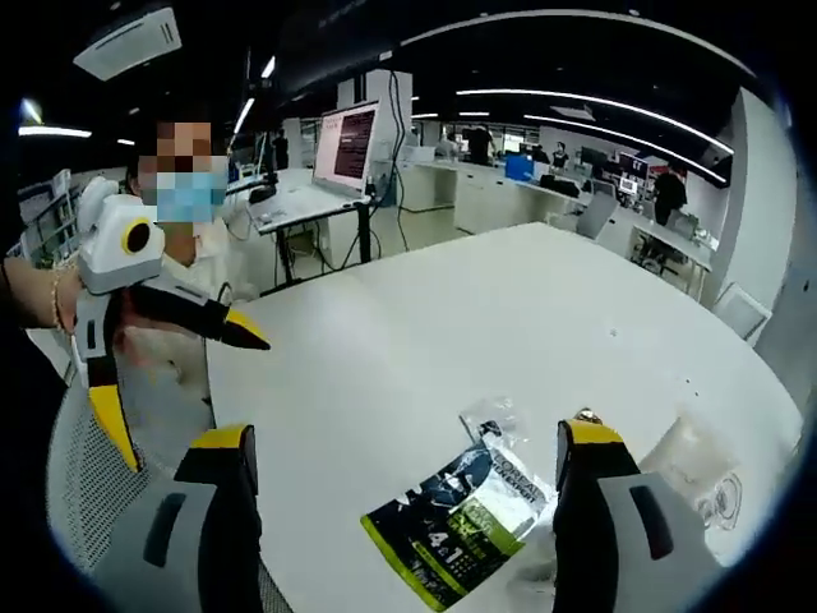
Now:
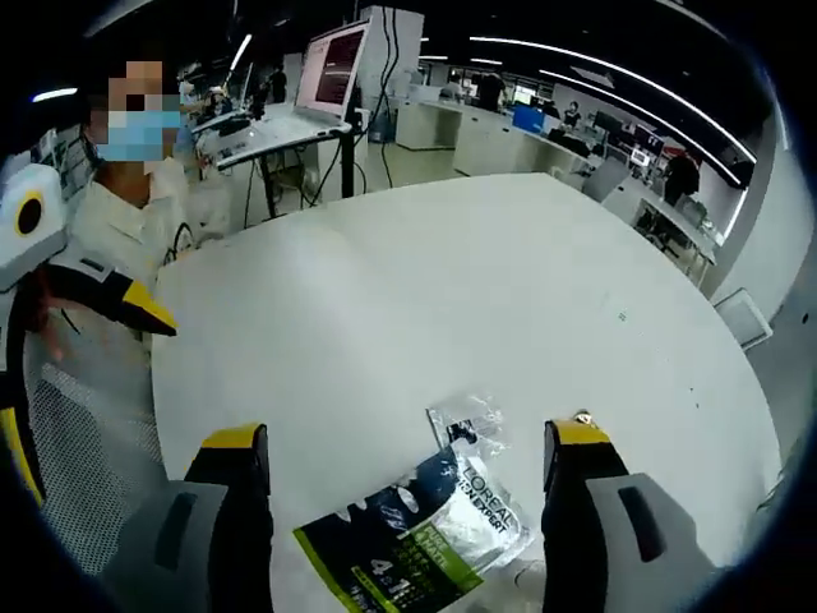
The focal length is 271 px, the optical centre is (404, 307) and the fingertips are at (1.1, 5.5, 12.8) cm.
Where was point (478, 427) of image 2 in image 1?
[501, 425]
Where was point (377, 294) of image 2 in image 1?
[407, 336]
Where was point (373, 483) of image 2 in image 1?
[423, 472]
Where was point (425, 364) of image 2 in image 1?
[453, 383]
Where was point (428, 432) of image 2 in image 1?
[462, 430]
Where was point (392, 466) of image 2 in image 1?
[434, 459]
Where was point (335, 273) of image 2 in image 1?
[370, 323]
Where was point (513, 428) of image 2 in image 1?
[529, 425]
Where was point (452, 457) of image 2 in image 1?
[484, 447]
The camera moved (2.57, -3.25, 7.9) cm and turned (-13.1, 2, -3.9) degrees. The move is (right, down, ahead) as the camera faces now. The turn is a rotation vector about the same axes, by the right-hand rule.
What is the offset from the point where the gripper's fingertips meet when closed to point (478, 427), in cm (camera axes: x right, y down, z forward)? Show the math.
In image 1: (501, 425)
Lens distortion: too large to triangulate
Depth ≈ 21.6 cm
Right of the camera ≈ 6.5 cm
Down from the camera ≈ 10.5 cm
Offset = (right, down, depth) - fingertips = (6.5, 10.5, 21.6) - (1.1, 5.5, 12.8) = (5.4, 5.0, 8.8) cm
Is that point where the fingertips would close? no
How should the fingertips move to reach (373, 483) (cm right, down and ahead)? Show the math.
In image 1: (423, 472)
Lens distortion: noticeable, but triangulation still works here
Without the rotation = (423, 472) rotated by (13.1, -2, 3.9) degrees = (404, 397)
Parallax in y = 397 - 483 = -86 px
Pixels from centre = 397 - 307 = 90 px
Depth = (focal length × move down - pixels from centre × move ahead) / parallax = (271 × (-3.25) - 90 × 7.9) / (-86) = (-880.75 - 711) / (-86) = -1591.75 / (-86) = 18.5 cm
Right of the camera ≈ -2.5 cm
Down from the camera ≈ 14.3 cm
Offset = (right, down, depth) - fingertips = (-2.5, 14.3, 18.5) - (1.1, 5.5, 12.8) = (-3.6, 8.8, 5.7) cm
Is that point where the fingertips would close? no
